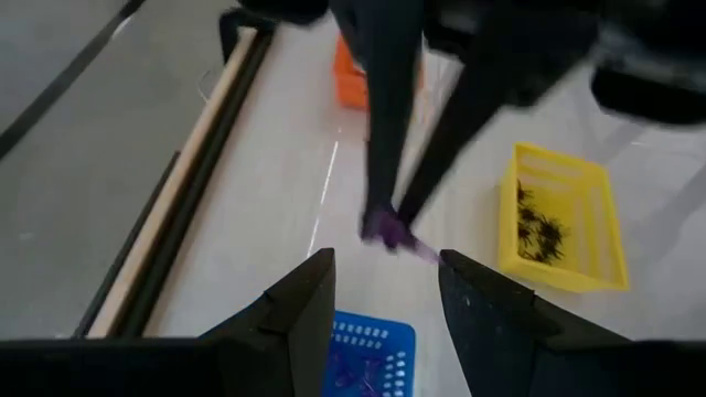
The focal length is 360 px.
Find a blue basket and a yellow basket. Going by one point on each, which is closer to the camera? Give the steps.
Blue basket: at (371, 347), depth ~ 31.4 cm
Yellow basket: at (567, 182), depth ~ 42.6 cm
Comparison: 31.4 < 42.6
Closer: blue basket
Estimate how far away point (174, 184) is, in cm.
36.7
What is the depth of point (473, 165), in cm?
45.3
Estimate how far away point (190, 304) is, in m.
0.321
